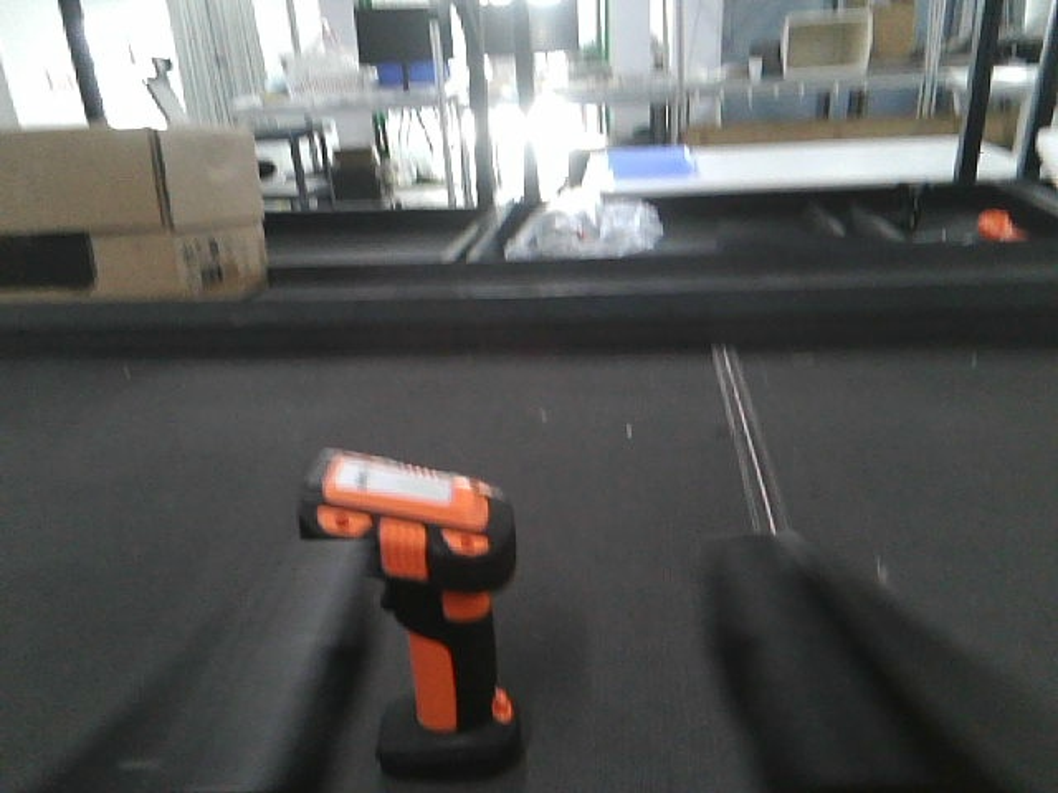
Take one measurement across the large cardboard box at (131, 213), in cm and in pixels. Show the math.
Actual span ≈ 21.4 cm
Edge pixels: (131, 131), (133, 298)
Span in the image = √((133 - 131)² + (298 - 131)²) = 167 px
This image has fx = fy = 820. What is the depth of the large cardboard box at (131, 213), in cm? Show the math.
Distance from the camera = focal length · actual span / span in the image = 820 · 21.4 / 167 = 105.1 cm
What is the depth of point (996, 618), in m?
0.538
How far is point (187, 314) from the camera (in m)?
1.056
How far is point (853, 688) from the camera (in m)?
0.080
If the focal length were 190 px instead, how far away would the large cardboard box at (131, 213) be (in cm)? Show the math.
Distance from the camera = focal length · actual span / span in the image = 190 · 21.4 / 167 = 24.3 cm
